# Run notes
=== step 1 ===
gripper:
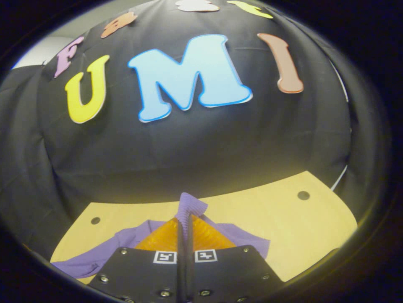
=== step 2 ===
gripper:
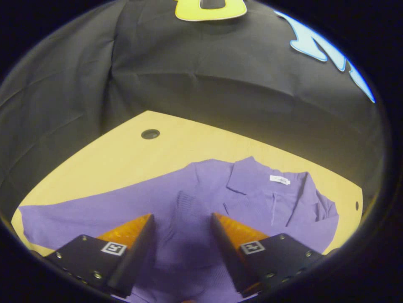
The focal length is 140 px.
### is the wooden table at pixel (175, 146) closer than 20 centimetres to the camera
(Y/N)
N

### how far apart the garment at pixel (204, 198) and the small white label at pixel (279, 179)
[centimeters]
Around 17 centimetres.

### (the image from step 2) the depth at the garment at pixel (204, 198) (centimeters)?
20 centimetres or so.

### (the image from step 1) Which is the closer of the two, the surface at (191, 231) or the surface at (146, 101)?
Closer: the surface at (191, 231)

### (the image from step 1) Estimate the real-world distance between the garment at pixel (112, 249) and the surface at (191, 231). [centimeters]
Roughly 37 centimetres.

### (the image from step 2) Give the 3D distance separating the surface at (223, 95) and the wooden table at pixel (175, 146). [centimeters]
Around 22 centimetres, point to point.

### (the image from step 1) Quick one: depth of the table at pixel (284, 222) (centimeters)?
It's 29 centimetres away.

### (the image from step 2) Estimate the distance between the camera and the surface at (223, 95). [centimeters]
Maybe 37 centimetres.

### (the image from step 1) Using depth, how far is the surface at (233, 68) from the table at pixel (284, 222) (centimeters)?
Roughly 52 centimetres.

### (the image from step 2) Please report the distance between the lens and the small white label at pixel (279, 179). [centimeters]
Maybe 25 centimetres.

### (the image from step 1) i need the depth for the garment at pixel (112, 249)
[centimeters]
Around 22 centimetres.

